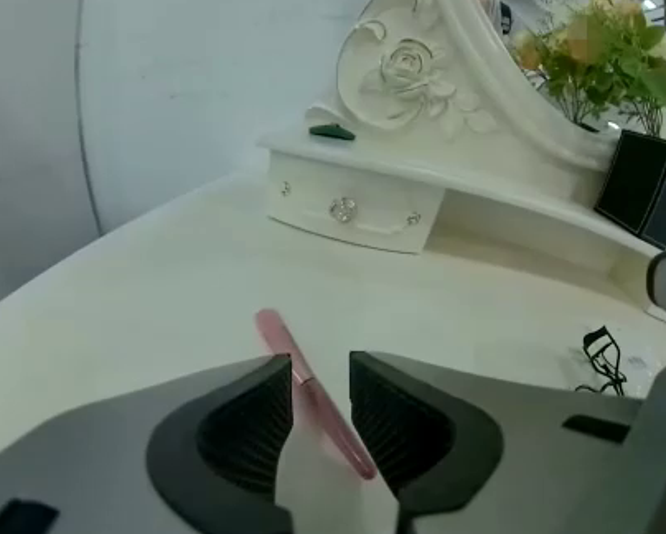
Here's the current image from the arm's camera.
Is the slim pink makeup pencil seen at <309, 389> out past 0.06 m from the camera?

Yes.

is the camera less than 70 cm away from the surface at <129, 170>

Yes.

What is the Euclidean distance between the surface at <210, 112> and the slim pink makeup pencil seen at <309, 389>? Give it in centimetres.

44.0 cm.

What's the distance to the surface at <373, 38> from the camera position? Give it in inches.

8.8 in.

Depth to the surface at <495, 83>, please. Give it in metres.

0.219 m.

